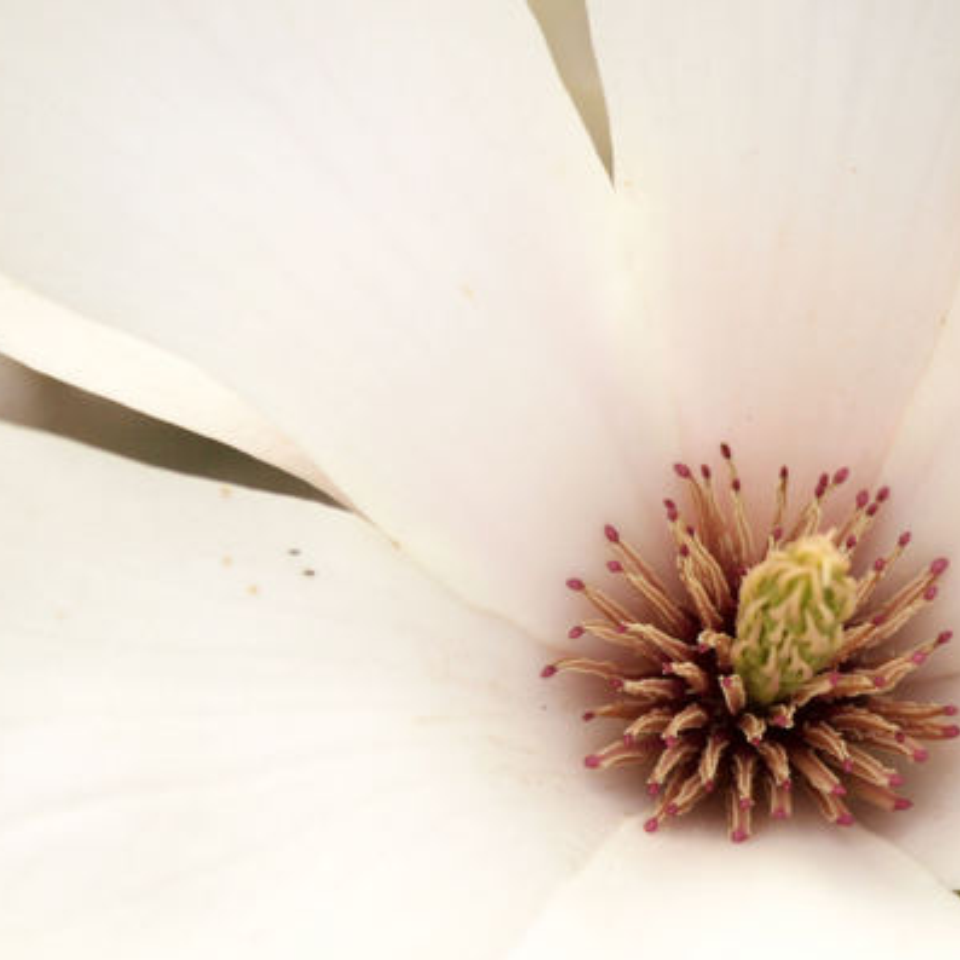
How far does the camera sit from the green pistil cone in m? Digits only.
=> 0.19
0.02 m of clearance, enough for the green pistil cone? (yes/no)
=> Yes.
